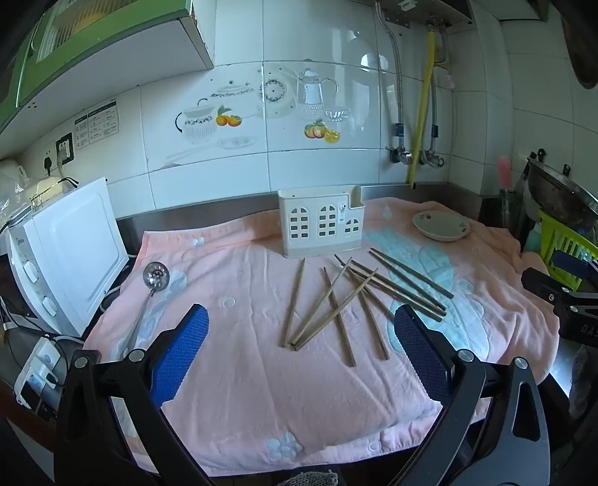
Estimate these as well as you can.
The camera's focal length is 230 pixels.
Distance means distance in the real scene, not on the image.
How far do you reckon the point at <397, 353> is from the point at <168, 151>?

0.650 m

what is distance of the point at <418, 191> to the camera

0.681 m

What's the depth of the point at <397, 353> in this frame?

0.278 m

